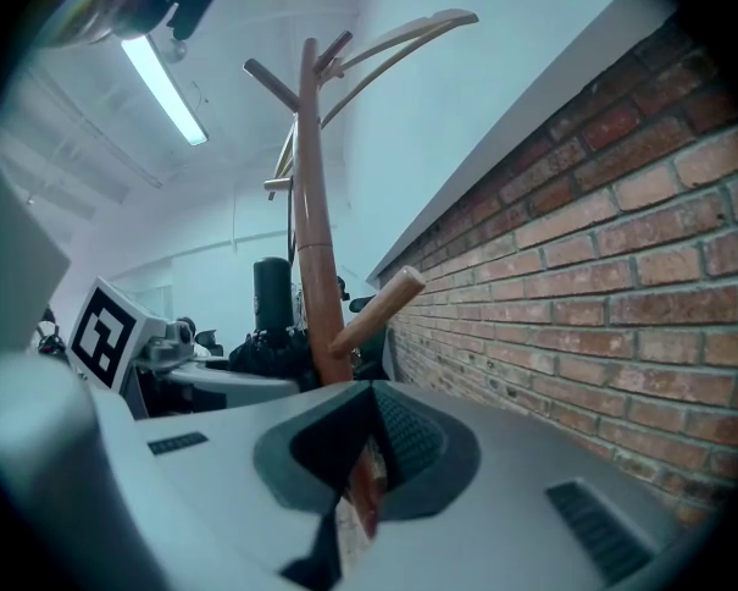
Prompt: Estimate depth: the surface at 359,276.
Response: 1996 millimetres

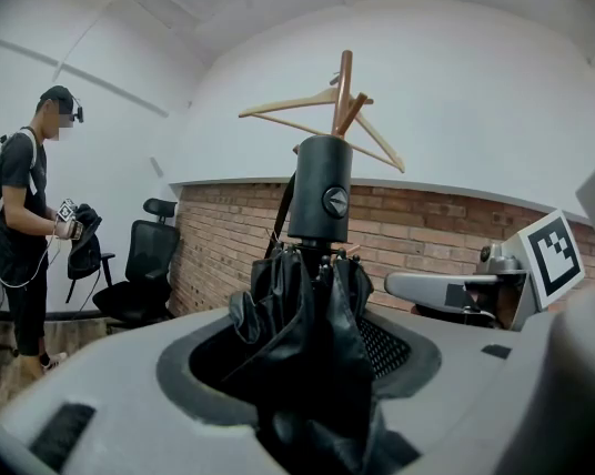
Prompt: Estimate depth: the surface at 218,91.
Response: 1144 millimetres

